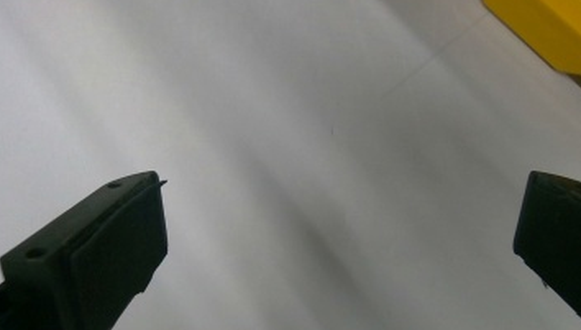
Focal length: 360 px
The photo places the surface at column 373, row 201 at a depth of 15.9cm.
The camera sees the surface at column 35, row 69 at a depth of 18.0cm.
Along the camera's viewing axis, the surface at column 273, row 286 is 15.4cm out.
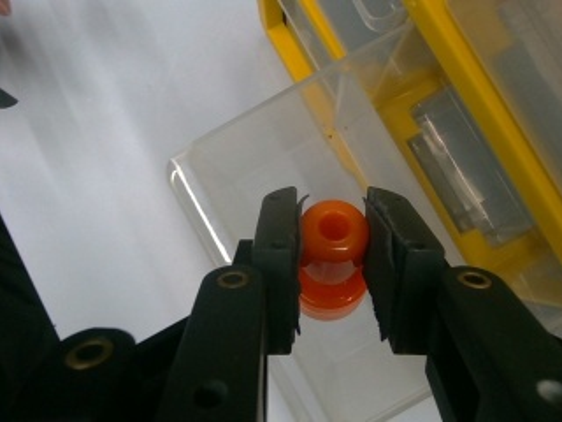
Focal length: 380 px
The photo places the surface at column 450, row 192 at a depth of 21.4cm.
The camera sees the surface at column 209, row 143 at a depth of 14.8cm.
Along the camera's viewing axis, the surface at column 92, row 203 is 34.0cm out.
